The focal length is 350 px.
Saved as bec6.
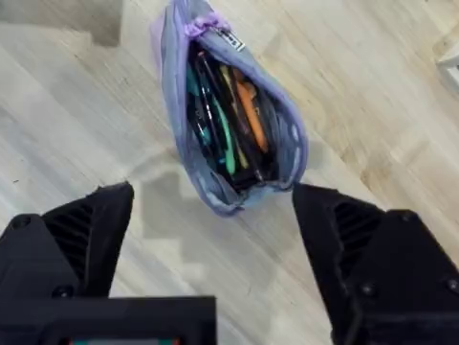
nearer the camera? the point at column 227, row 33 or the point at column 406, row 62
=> The point at column 227, row 33.
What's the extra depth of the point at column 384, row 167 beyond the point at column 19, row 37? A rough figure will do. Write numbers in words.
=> Six centimetres.
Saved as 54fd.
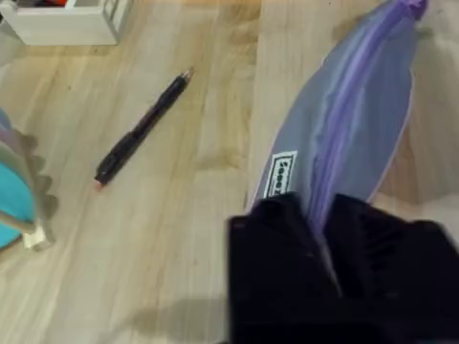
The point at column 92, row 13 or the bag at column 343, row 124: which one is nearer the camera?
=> The bag at column 343, row 124.
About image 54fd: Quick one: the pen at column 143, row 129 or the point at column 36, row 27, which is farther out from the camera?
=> The point at column 36, row 27.
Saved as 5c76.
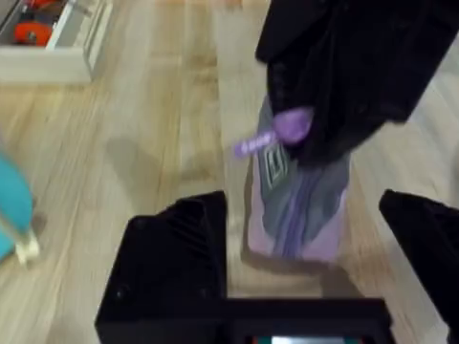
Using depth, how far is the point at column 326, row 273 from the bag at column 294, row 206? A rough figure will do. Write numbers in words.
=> Ten centimetres.
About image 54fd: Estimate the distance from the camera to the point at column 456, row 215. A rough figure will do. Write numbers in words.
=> Twenty-six centimetres.
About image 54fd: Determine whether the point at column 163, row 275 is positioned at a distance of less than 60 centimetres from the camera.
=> Yes.
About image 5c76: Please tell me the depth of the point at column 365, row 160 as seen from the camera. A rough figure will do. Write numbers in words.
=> Thirty-seven centimetres.
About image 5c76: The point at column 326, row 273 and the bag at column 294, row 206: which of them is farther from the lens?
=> The point at column 326, row 273.
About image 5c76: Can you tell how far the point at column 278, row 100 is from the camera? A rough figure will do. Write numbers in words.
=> Twenty centimetres.
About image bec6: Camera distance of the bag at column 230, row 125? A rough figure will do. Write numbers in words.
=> Thirty-six centimetres.
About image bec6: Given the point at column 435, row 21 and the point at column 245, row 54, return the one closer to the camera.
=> The point at column 245, row 54.
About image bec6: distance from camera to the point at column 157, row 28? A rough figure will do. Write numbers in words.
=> Thirty-seven centimetres.
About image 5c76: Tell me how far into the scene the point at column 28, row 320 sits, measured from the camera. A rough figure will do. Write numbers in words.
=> Twenty-six centimetres.
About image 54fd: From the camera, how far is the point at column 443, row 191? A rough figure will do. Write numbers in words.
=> Twenty-seven centimetres.
